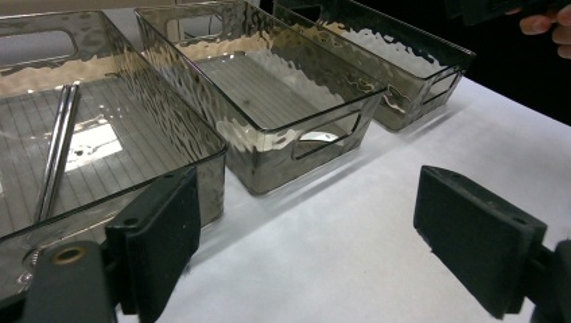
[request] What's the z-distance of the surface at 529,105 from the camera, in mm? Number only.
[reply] 562
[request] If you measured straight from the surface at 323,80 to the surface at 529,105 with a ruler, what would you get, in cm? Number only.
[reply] 48
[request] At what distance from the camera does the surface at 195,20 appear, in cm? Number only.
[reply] 39
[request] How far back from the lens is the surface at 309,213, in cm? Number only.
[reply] 26
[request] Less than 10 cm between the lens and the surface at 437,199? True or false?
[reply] true
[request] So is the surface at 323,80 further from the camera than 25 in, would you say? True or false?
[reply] false
